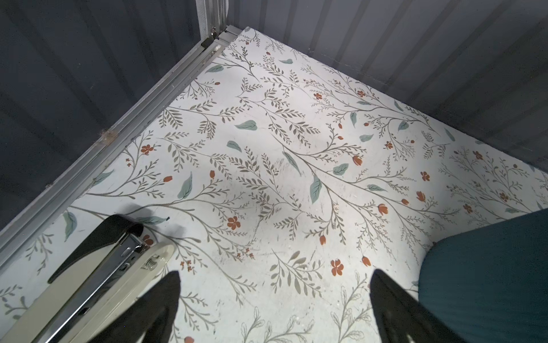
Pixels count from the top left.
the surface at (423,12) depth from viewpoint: 29.4 cm
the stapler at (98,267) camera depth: 16.1 cm
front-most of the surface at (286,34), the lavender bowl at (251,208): Not visible
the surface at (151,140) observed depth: 24.5 cm
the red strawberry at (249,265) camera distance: Not in the image
